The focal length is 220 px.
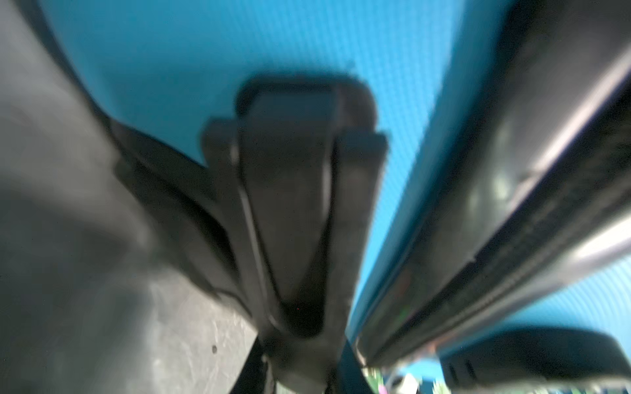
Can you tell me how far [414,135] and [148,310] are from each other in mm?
103

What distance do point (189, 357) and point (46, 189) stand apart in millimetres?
91

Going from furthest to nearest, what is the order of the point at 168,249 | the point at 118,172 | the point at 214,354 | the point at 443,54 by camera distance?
the point at 214,354 → the point at 168,249 → the point at 118,172 → the point at 443,54

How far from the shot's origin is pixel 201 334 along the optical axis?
0.113 m

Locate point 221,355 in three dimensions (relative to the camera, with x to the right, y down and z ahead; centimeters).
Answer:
(-5.0, 8.8, 13.2)

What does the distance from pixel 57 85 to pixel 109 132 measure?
15 millimetres

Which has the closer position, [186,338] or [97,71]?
[97,71]

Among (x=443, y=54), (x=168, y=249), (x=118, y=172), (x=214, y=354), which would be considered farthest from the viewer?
(x=214, y=354)

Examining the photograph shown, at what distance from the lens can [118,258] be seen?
6.9 cm

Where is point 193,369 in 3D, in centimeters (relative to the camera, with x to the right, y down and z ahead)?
(-5.5, 7.8, 10.8)

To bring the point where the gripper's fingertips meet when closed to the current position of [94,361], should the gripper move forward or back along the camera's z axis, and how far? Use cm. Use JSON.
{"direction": "back", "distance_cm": 3.1}

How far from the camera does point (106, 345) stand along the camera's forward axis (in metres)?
0.067

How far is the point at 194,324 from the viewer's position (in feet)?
0.351

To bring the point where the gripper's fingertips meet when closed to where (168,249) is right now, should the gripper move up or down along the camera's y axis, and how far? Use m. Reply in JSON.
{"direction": "up", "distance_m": 0.032}

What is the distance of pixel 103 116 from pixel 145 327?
0.224 ft

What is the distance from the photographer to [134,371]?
7.6cm

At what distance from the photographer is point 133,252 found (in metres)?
0.074

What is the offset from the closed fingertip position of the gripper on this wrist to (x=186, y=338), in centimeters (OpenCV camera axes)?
(-5.4, 1.0, 0.8)

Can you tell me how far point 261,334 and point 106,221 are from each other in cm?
5.5

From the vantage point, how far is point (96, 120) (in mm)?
61

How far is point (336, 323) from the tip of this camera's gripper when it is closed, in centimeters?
4.0

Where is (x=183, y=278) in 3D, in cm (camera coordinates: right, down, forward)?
(-5.4, 3.4, 9.8)

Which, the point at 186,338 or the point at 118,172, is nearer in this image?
the point at 118,172

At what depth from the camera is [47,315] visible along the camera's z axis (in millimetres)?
52

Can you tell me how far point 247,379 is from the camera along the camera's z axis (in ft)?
0.209

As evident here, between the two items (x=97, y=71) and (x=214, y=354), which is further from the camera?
(x=214, y=354)
